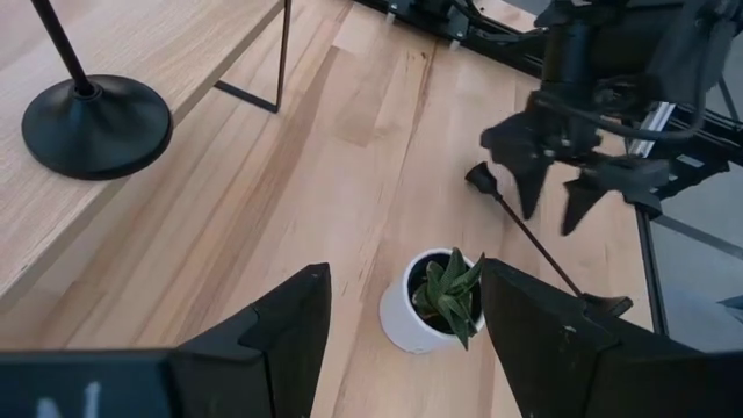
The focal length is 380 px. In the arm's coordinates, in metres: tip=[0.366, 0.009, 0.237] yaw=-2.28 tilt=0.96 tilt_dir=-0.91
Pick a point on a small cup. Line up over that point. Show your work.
Small cup: at (478, 174)
Going straight down, the gripper lands at: (309, 396)
Error right in the image ≈ 0.175 m
Error up in the image ≈ 0.241 m
Image right, in the arm's axes = (cos(yaw), sin(yaw)) = (cos(-2.28), sin(-2.28)) = (-0.651, -0.759)
Image up, in the arm's axes = (-sin(yaw), cos(yaw)) = (0.759, -0.651)
Move = error right × image right + error up × image up = 0.175 × (-0.651, -0.759) + 0.241 × (0.759, -0.651) = (0.069, -0.290) m
Goal = tip + move = (0.366, 0.009) + (0.069, -0.290) = (0.435, -0.281) m
Distance to move = √(0.069² + (-0.290)²) = 0.298 m
Lined up already (within 0.02 m)? 0.298 ≥ 0.02, so no
